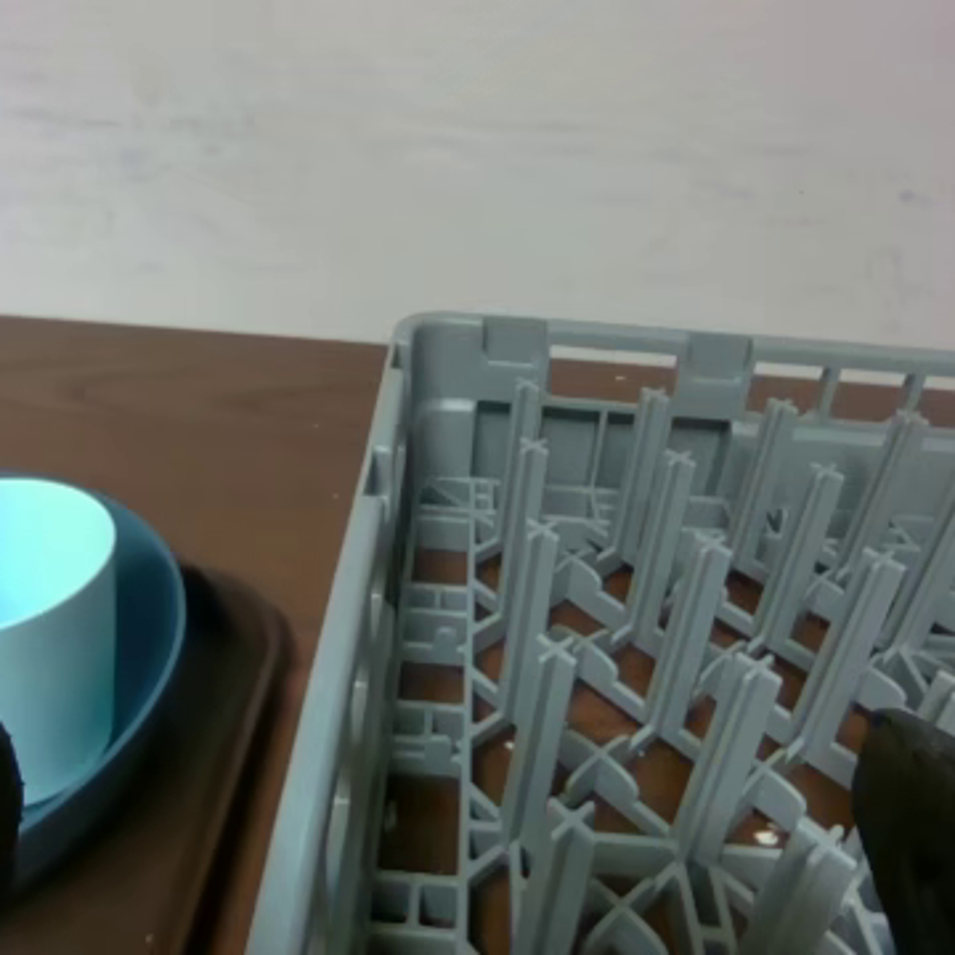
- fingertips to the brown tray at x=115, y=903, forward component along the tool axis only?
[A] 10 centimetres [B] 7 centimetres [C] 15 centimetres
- A
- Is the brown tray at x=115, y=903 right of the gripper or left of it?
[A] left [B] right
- A
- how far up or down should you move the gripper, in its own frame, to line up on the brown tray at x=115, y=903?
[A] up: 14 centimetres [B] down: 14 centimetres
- B
